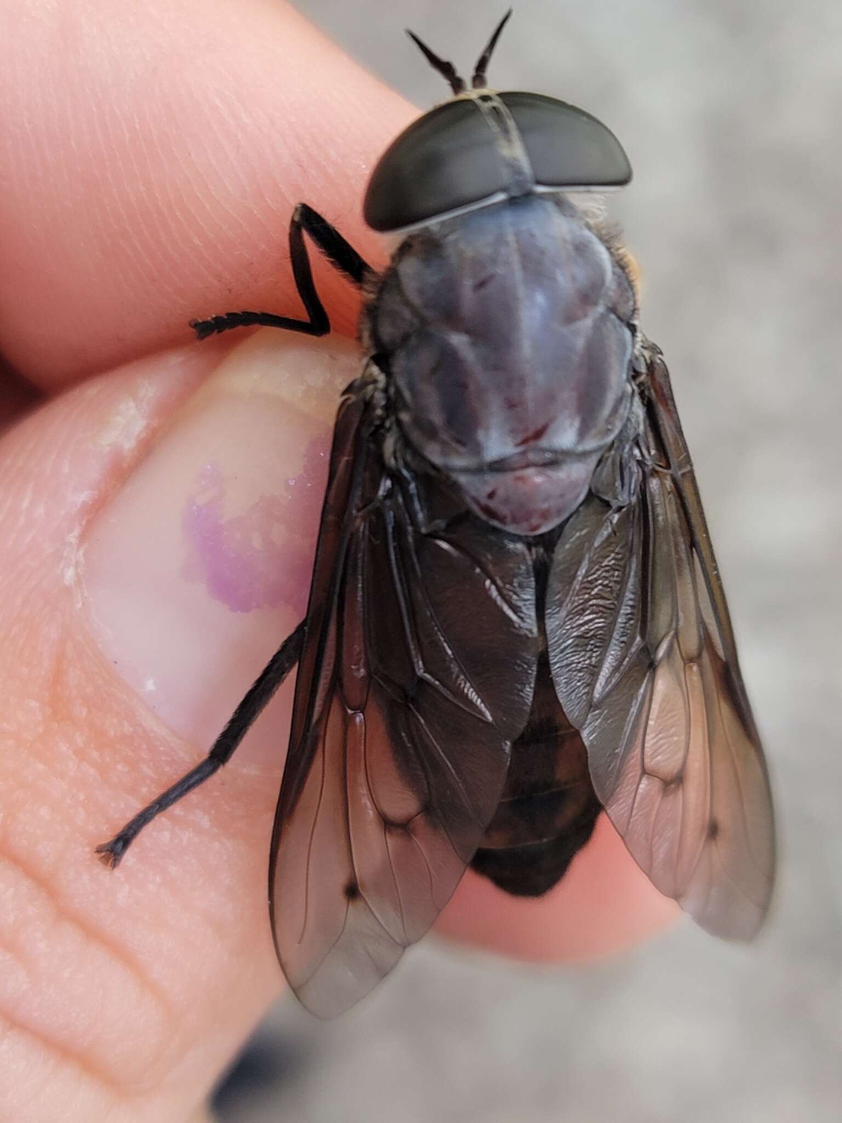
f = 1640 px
Prompt: Would you say the horse fly is wider than 2.6cm?
Response: Nope

